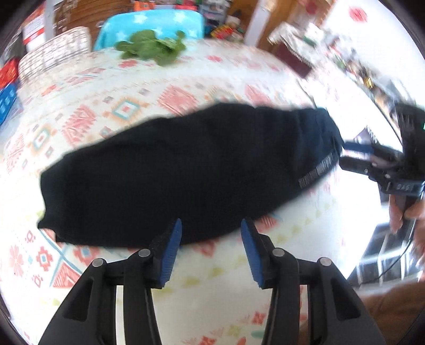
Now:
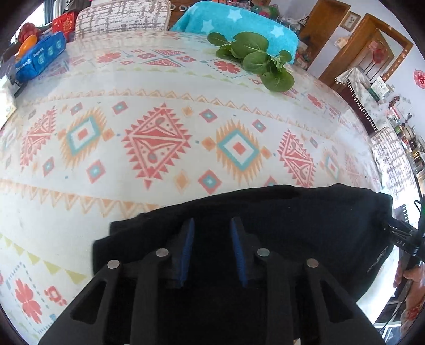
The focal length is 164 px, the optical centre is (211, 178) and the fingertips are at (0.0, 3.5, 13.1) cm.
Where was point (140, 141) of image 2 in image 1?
[70, 128]
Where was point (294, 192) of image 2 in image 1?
[164, 120]
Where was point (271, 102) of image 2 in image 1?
[160, 73]
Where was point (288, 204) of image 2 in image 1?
[150, 128]
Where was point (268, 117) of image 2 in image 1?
[153, 83]
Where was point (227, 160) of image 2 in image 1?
[117, 118]
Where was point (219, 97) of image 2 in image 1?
[116, 86]
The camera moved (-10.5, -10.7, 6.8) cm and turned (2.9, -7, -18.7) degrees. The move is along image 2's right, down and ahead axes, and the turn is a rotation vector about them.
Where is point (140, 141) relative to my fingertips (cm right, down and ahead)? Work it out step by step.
Match in image 1: (70, 128)
Lens distortion: too large to triangulate
Depth ≈ 15.6 cm
Right of the camera ≈ -7.4 cm
Down from the camera ≈ -3.9 cm
Offset = (right, down, depth) - fingertips = (-7.4, -3.9, 15.6) - (0.0, 3.5, 13.1) = (-7.4, -7.4, 2.5) cm
Would the fingertips close on that exact spot? no
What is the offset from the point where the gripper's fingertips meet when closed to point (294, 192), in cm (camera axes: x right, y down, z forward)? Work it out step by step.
Match in image 1: (164, 120)
Lens distortion: too large to triangulate
Depth ≈ 16.1 cm
Right of the camera ≈ 9.0 cm
Down from the camera ≈ 1.5 cm
Offset = (right, down, depth) - fingertips = (9.0, 1.5, 16.1) - (0.0, 3.5, 13.1) = (9.0, -2.0, 3.0) cm
Would the fingertips close on that exact spot? no
